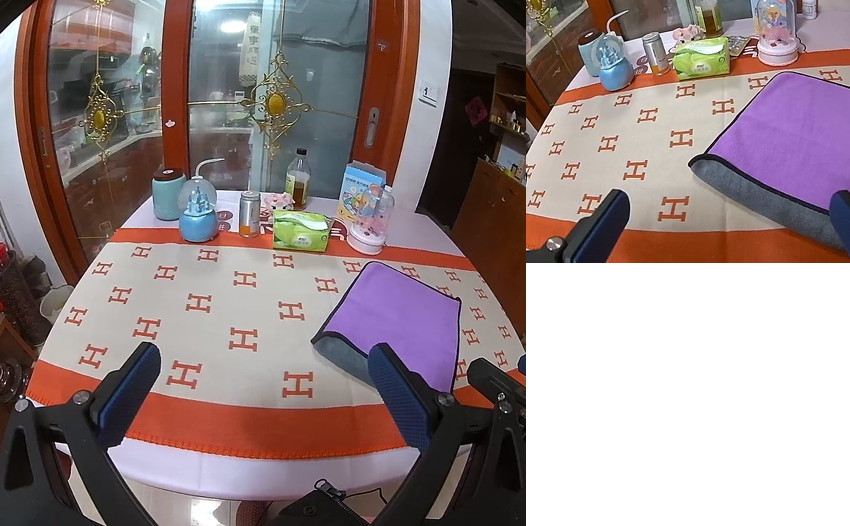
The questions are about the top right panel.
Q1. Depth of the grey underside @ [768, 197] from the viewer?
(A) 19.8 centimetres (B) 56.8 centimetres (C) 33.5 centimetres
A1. (C) 33.5 centimetres

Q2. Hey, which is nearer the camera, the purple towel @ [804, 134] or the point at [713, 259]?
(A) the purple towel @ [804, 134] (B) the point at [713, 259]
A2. (B) the point at [713, 259]

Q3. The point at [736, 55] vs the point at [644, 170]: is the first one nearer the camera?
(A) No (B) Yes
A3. (A) No

